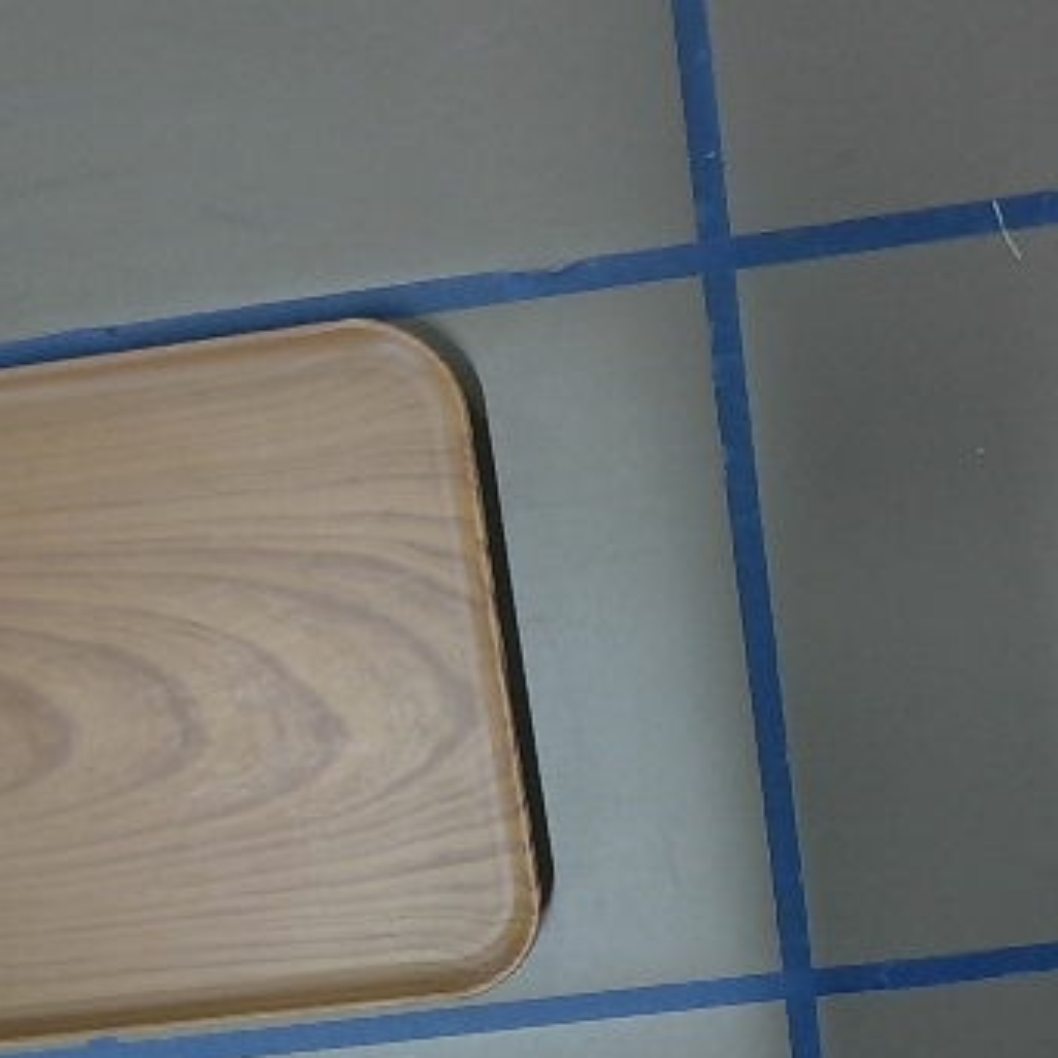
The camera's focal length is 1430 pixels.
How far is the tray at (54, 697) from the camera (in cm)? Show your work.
Physical size ≈ 22.4 cm
Edges: (7, 373), (99, 1029)
Size in the image = √((99 − 7)² + (1029 − 373)²) = 662 px
Depth = focal length × physical size ÷ size in the image = 1430 × 22.4 ÷ 662 = 48.4 cm
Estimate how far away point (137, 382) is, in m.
0.452
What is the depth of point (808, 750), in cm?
46.8
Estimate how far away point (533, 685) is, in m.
0.468
